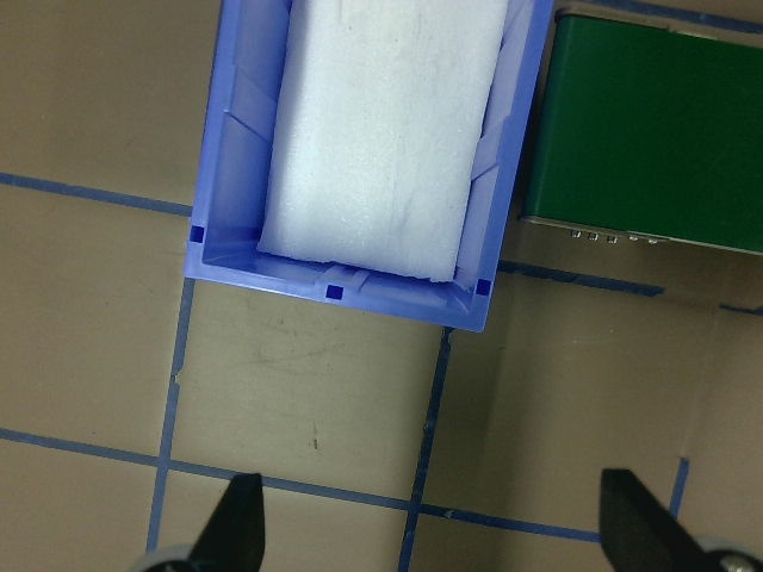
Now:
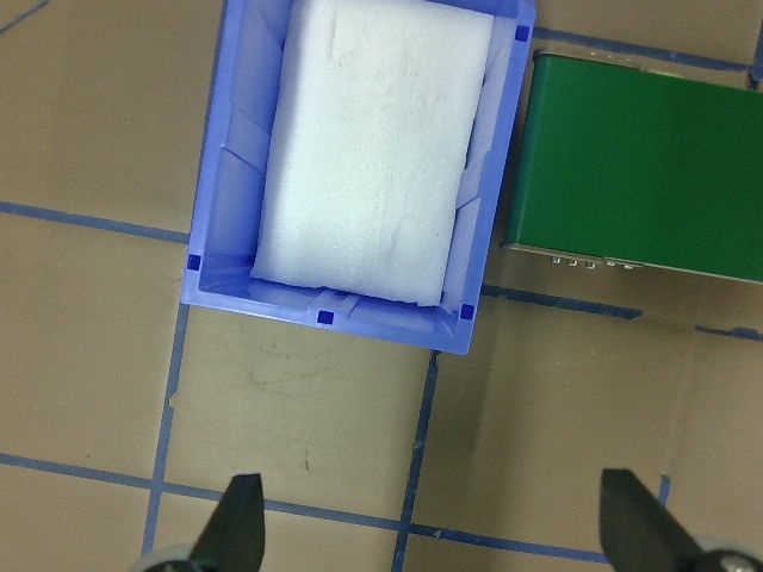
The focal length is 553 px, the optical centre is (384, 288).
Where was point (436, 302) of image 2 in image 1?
[450, 277]
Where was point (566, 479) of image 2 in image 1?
[581, 460]
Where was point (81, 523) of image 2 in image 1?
[88, 500]
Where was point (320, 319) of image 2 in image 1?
[328, 294]
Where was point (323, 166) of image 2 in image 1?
[332, 135]
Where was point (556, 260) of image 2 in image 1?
[576, 234]
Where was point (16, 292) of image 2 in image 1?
[17, 266]
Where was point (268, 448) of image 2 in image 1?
[276, 426]
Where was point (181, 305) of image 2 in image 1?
[186, 279]
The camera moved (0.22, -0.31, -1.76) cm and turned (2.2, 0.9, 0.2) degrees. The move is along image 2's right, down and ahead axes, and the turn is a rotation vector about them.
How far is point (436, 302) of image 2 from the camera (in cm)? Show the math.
In image 1: (450, 277)
Lens distortion: small
Without the rotation = (450, 277) rotated by (-2.2, -0.9, -0.2) degrees = (441, 298)
Shift in x = 441 − 436 = 5 px, too small to triangulate
Estimated depth ≈ 48.5 cm
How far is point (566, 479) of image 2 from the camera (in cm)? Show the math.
In image 1: (581, 460)
Lens distortion: small
Without the rotation = (581, 460) rotated by (-2.2, -0.9, -0.2) degrees = (574, 482)
Shift in x = 574 − 566 = 8 px, too small to triangulate
Estimated depth ≈ 52.9 cm
